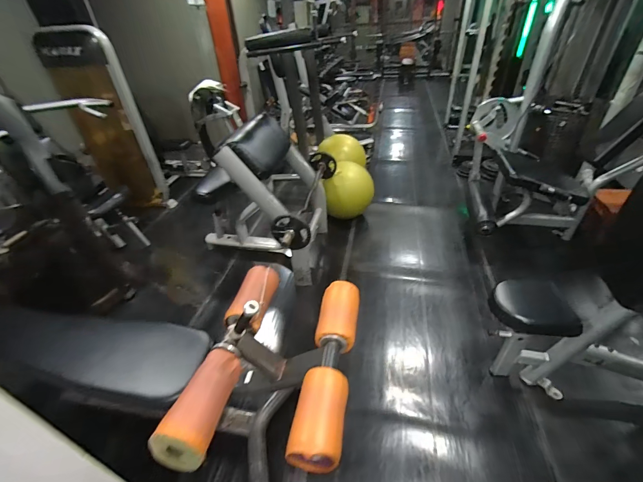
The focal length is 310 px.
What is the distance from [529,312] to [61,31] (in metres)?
2.970

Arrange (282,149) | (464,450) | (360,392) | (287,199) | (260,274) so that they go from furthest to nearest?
1. (287,199)
2. (282,149)
3. (360,392)
4. (464,450)
5. (260,274)

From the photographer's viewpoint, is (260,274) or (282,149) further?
(282,149)

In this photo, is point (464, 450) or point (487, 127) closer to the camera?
point (464, 450)

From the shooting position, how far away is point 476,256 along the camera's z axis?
2.209 meters

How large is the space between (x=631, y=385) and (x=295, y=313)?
1.763 m

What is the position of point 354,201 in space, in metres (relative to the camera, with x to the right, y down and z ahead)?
(0.266, -0.319, 2.446)

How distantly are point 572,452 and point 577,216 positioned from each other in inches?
58.43

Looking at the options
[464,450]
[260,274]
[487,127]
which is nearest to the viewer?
[260,274]

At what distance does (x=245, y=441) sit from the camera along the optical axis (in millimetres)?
1303

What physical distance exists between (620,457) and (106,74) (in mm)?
3474

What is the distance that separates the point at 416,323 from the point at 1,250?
2.149m

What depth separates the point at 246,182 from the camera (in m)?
1.633

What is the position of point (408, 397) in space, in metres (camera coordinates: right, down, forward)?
(0.399, 0.722, 1.404)

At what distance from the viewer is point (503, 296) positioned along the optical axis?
125.8cm

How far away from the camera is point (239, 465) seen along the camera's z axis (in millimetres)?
1264

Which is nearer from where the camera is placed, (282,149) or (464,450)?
(464,450)

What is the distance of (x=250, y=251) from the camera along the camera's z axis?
220.2 centimetres

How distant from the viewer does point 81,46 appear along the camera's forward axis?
6.484 feet

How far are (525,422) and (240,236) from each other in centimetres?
189.4

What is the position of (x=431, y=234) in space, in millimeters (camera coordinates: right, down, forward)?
(840, -46, 2330)

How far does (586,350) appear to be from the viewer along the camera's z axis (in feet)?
4.160

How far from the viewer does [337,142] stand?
284.1cm
